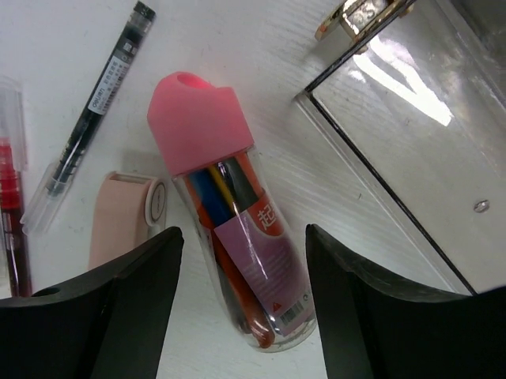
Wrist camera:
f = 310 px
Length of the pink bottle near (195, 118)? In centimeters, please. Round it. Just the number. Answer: 14
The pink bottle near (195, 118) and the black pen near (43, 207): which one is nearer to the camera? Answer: pink bottle
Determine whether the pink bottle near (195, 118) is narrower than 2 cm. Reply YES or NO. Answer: NO
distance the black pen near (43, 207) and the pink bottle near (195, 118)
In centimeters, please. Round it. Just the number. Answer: 12
